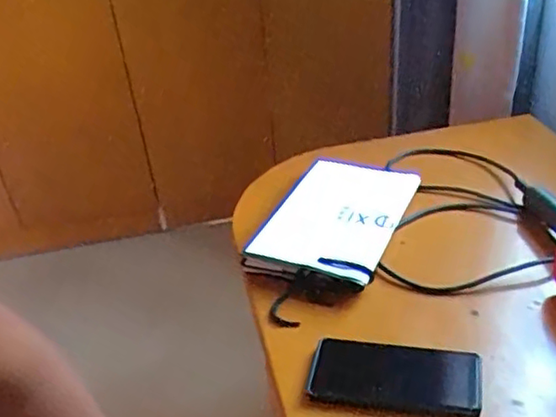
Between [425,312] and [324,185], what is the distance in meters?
0.221

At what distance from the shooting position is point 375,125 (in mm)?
1271

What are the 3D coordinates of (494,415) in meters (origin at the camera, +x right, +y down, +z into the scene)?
(0.193, 0.185, 0.531)

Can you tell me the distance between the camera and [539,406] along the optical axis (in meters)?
0.533

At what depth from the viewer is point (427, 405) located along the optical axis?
0.547m

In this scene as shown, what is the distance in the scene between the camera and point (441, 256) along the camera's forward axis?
732mm

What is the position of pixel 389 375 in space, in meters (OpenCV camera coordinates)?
(0.106, 0.158, 0.573)

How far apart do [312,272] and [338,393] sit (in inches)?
6.14

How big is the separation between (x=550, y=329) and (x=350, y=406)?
0.228m

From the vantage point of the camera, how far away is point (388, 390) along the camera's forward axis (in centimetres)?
56.4

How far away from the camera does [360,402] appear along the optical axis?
0.561 meters

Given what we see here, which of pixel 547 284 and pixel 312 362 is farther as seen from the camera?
pixel 547 284

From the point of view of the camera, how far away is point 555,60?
1.090 meters

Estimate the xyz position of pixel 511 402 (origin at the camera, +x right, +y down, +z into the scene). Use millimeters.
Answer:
(212, 176, 539)

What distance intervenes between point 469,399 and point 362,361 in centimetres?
10.5

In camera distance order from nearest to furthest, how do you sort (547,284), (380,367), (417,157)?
1. (380,367)
2. (547,284)
3. (417,157)

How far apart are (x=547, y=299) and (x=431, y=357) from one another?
160 millimetres

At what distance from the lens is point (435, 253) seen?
2.416ft

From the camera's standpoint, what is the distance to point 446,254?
0.735 m

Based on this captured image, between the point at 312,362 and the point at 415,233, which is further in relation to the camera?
the point at 415,233

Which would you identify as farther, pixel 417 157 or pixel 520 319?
pixel 417 157

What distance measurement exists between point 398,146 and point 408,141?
16 millimetres

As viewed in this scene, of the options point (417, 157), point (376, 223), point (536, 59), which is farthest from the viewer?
point (536, 59)
